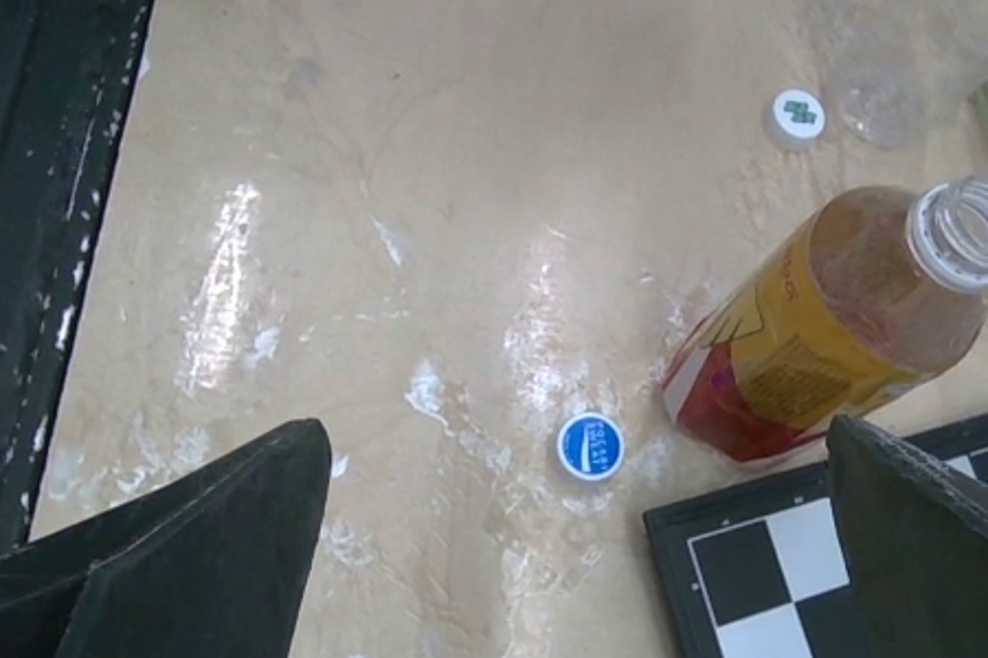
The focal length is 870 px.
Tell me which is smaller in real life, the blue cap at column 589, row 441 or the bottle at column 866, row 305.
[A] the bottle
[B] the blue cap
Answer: B
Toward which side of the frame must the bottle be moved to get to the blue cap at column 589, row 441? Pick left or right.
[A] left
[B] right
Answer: A
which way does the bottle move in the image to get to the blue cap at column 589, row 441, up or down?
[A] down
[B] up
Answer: A
